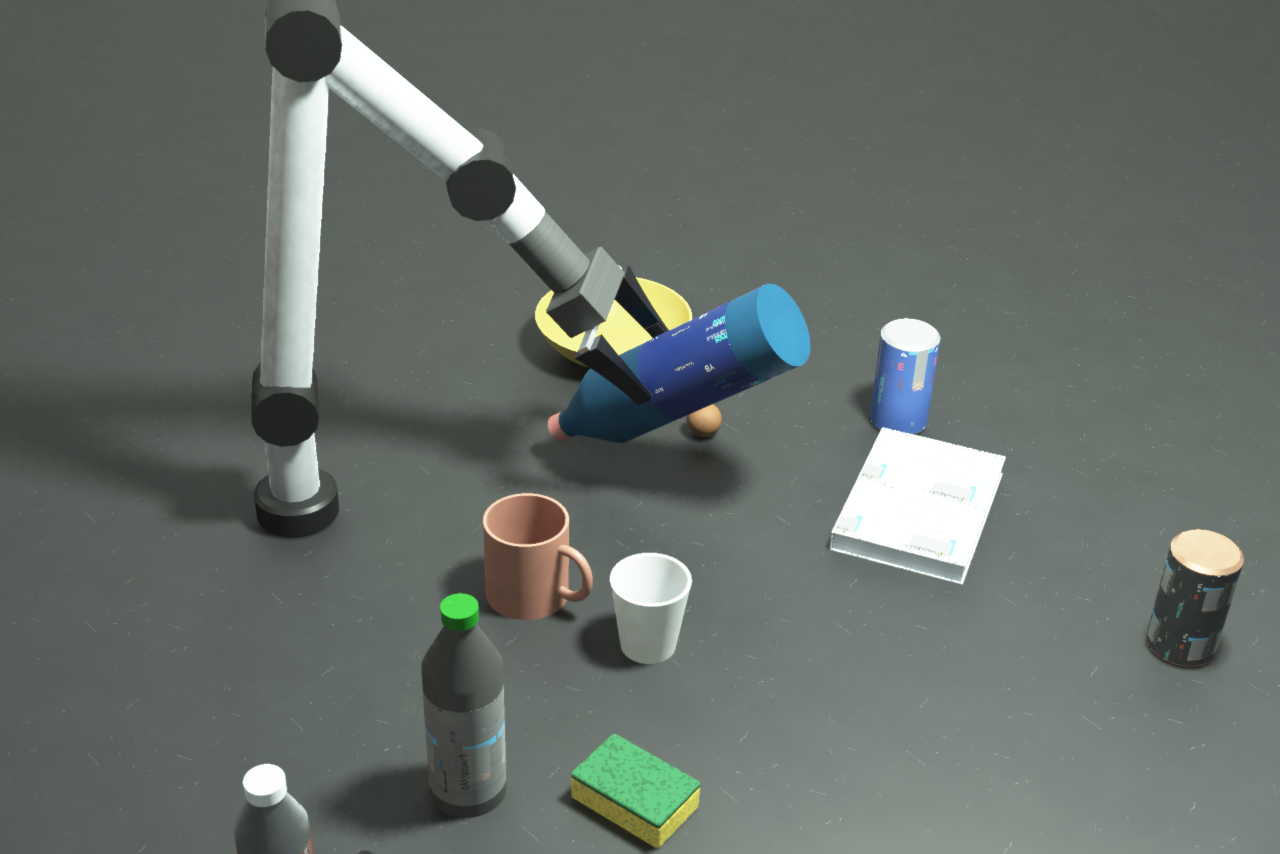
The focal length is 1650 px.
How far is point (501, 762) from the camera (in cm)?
139.2
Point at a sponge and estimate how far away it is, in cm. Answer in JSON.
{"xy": [635, 790], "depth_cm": 139.2}
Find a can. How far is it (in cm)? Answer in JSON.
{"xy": [904, 376], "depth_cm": 183.0}
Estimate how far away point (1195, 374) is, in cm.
200.5
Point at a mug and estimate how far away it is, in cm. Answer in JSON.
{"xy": [531, 567], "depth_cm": 157.1}
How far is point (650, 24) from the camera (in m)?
2.888
